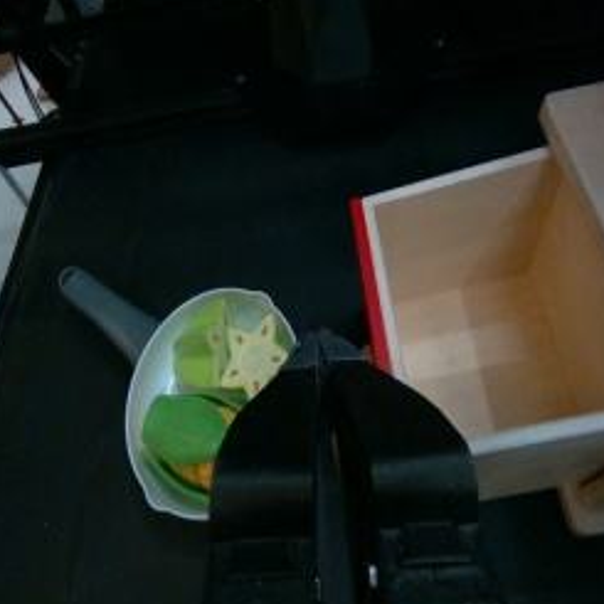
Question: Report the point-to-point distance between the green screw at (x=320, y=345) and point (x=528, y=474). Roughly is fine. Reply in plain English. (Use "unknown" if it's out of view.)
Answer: unknown

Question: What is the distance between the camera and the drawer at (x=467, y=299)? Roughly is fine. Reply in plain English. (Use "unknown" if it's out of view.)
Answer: The range from the camera to the drawer at (x=467, y=299) is 27cm.

